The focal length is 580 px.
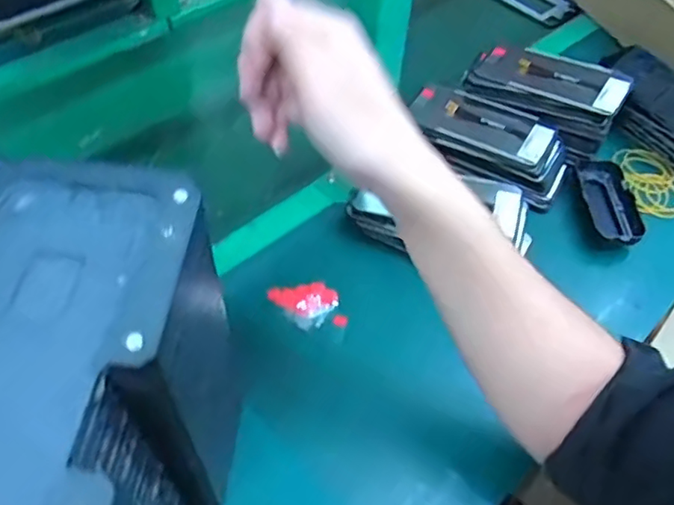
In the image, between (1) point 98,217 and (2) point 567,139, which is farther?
(2) point 567,139

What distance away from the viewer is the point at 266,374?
19.87 inches

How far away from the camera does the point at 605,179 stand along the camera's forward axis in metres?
0.647

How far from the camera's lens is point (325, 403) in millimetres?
506

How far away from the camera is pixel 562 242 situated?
1.971ft

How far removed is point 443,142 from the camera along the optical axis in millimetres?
633

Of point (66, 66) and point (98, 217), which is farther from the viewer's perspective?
point (66, 66)

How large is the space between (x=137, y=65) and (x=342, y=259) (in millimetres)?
433

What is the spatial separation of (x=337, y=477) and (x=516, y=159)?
1.190 ft

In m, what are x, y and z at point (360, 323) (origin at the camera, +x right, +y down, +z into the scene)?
(0.022, 0.067, 0.544)

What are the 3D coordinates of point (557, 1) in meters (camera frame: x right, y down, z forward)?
(0.344, -0.391, 0.911)

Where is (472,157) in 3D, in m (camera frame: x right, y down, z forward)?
(0.147, -0.102, 0.630)

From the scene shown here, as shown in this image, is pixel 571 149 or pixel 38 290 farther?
pixel 571 149

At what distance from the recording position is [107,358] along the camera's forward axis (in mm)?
229

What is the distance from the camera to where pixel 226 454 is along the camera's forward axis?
458mm

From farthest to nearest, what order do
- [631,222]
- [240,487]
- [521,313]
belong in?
[631,222] → [240,487] → [521,313]

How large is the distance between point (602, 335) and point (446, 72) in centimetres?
72.6

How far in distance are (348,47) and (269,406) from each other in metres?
0.305

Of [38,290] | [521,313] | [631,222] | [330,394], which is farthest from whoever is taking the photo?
[631,222]

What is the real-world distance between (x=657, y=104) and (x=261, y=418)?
1.836ft

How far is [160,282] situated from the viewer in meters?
0.248

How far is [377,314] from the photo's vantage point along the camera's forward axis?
0.549m

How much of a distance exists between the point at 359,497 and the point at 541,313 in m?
0.212
